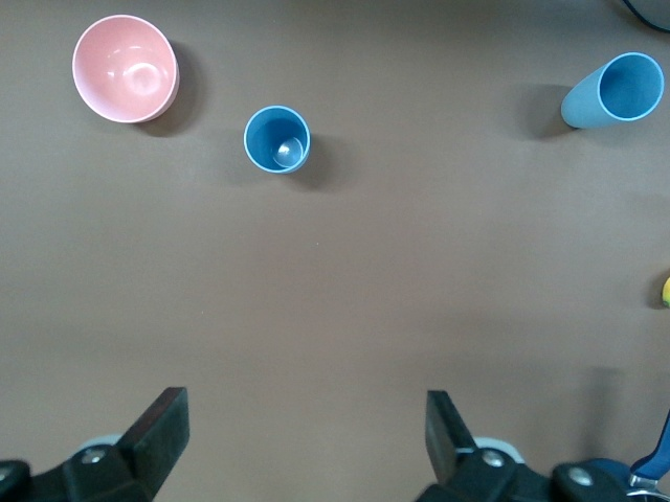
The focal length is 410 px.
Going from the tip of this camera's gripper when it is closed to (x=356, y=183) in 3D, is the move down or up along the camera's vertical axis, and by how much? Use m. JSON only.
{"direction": "up", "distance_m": 0.162}

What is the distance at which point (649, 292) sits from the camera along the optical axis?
614 mm

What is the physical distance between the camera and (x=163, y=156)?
0.591 metres

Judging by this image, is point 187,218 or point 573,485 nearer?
point 573,485

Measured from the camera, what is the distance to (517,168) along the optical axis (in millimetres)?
594

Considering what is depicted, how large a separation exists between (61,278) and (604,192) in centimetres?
82.8

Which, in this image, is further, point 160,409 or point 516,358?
point 516,358

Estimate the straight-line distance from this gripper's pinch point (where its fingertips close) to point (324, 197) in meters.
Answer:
0.457

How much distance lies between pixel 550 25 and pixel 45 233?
0.799m

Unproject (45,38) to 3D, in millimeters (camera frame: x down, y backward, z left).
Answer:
(-306, -572, 416)

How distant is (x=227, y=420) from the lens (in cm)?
63.8

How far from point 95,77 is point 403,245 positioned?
48.7 cm

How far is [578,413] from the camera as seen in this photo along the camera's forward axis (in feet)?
2.087

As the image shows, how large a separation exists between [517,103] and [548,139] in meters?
0.070

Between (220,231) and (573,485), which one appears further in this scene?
(220,231)

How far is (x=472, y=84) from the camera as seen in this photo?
58.0 cm

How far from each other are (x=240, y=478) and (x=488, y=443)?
40.1cm

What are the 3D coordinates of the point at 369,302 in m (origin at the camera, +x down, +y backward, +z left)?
(0.076, -0.616, -0.047)

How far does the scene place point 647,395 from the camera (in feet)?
2.077

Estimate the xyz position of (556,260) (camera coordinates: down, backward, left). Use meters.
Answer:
(0.012, -0.609, -0.330)

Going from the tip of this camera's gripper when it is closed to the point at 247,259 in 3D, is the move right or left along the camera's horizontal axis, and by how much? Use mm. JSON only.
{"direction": "left", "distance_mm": 124}

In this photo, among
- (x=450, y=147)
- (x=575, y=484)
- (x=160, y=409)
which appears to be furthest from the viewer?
(x=450, y=147)

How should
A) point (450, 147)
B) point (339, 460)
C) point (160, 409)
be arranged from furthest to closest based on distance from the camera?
1. point (339, 460)
2. point (450, 147)
3. point (160, 409)

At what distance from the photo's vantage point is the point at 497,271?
611 mm

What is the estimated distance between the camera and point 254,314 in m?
0.618

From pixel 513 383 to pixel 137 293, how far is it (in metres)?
0.597

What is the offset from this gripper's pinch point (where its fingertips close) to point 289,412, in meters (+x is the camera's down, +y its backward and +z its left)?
(0.192, -0.473, 0.065)
